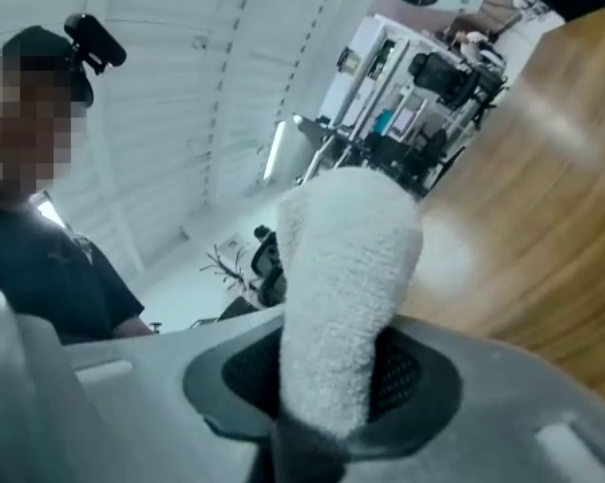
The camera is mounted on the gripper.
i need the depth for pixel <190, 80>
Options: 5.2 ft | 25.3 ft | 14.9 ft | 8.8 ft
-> 5.2 ft
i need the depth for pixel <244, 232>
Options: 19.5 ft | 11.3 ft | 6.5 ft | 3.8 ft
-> 11.3 ft
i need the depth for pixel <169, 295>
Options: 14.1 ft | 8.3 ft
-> 8.3 ft
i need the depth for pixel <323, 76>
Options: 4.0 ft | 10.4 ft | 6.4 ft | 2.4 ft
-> 10.4 ft
